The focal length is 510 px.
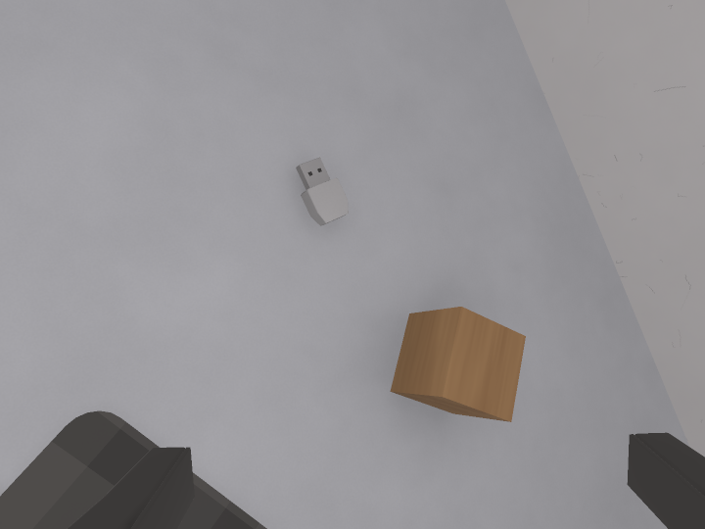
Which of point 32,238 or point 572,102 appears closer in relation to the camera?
point 32,238

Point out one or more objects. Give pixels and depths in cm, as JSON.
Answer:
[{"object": "block", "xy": [459, 363], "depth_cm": 21.6}, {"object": "USB stick", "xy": [321, 193], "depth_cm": 23.3}]

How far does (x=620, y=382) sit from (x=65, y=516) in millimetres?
309

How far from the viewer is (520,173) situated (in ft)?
1.023

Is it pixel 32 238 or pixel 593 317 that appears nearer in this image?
pixel 32 238

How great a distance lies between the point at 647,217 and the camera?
0.364 metres

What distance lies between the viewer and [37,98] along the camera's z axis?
0.628ft

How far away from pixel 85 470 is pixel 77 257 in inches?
3.00

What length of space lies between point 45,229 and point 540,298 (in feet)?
0.834

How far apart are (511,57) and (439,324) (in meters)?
0.196

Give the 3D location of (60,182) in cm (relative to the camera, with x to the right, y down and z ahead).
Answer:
(-10.9, -3.1, 19.0)

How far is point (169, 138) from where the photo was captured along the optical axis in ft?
0.698

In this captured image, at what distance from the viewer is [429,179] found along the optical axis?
276 mm

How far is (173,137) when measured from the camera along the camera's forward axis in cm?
21.4

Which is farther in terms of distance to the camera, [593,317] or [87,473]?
[593,317]

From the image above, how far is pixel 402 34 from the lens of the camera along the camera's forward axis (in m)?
0.284

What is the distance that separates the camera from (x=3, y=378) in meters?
0.173

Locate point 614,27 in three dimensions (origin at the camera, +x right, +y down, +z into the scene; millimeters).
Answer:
(172, -155, 334)
